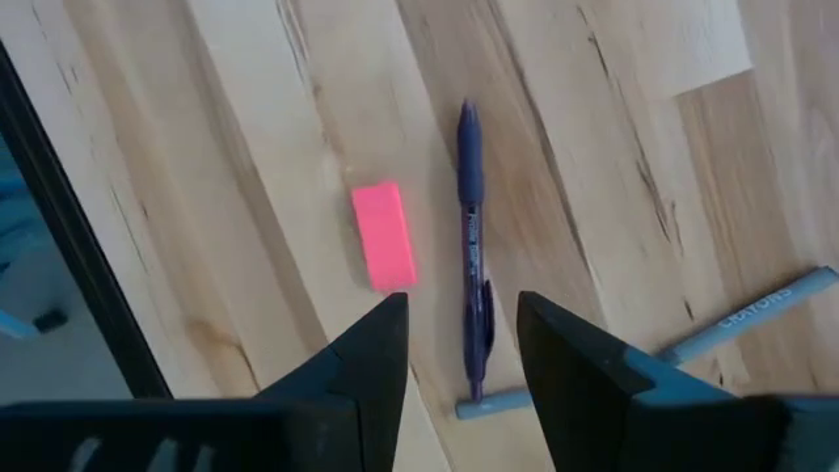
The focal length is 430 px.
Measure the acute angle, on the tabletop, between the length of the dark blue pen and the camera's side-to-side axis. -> around 87°
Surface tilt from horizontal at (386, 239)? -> around 2°
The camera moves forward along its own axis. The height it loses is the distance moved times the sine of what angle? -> around 78°
